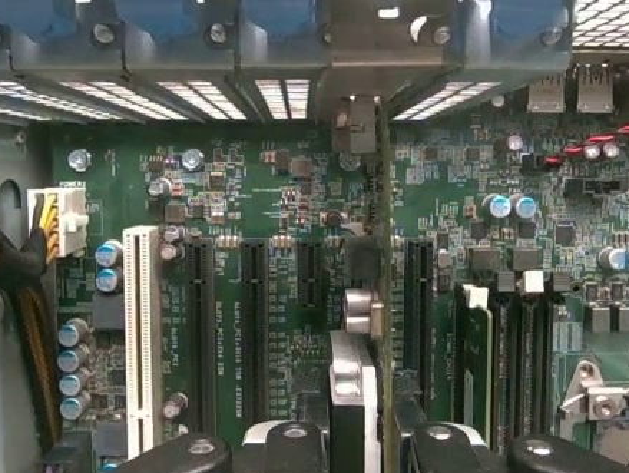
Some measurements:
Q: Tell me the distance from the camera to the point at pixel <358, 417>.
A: 140 mm
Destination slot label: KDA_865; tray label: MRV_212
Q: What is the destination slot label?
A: The destination slot label is KDA_865.
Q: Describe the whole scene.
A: A green motherboard sits inside an open computer case, with several black expansion slots, one white slot and many small capacitors. A white power connector with yellow and black wires is plugged in on the left, and vented metal slot covers run along the top. Black and metallic gripper parts reach in from the bottom.
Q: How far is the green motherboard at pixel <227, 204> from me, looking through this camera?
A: 212 mm
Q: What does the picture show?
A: It shows the inside of an open computer, with a green motherboard and parts of a gripper in front of it.
